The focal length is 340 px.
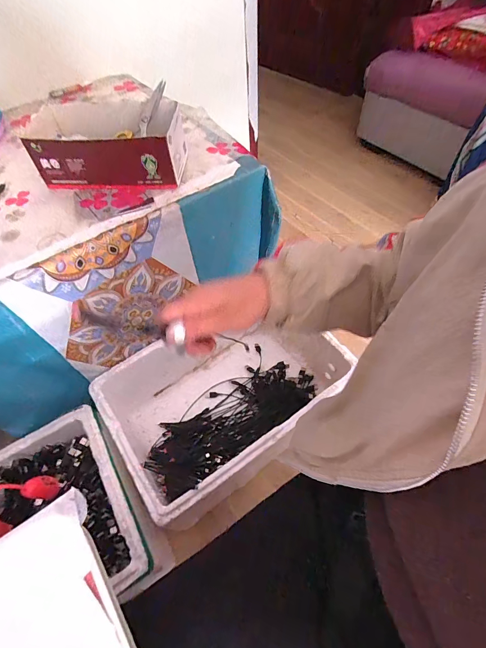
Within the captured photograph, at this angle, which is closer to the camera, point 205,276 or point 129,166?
point 129,166

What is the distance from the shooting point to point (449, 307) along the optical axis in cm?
21.5

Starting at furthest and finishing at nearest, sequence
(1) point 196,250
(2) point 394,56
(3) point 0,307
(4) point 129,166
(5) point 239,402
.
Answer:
(2) point 394,56
(5) point 239,402
(1) point 196,250
(4) point 129,166
(3) point 0,307

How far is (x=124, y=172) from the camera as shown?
0.60 metres

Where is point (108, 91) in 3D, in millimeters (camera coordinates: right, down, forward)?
(-350, -608, 876)

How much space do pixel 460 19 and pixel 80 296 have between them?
161.6cm

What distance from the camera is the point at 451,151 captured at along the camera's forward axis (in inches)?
57.70

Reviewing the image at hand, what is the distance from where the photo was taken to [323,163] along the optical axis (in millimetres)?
1488

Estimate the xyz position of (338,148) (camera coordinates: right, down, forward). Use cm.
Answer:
(45.6, -83.3, 159.4)

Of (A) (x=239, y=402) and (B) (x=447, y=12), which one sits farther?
(B) (x=447, y=12)

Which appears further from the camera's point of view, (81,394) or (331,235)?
(331,235)

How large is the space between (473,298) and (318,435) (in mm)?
269

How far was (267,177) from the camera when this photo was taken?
67.1 centimetres

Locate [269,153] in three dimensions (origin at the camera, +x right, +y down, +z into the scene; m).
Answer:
(0.118, -0.753, 1.485)

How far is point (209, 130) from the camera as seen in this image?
738 millimetres

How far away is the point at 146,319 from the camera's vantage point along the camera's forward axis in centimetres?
74.3

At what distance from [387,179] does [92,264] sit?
4.284 ft

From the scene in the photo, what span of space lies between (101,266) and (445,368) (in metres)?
0.54

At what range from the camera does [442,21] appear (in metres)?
1.26

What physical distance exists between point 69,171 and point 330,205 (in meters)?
1.04

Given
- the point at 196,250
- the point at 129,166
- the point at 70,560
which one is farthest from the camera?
the point at 196,250

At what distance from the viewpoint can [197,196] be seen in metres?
0.62

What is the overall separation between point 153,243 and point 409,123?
1.31 metres
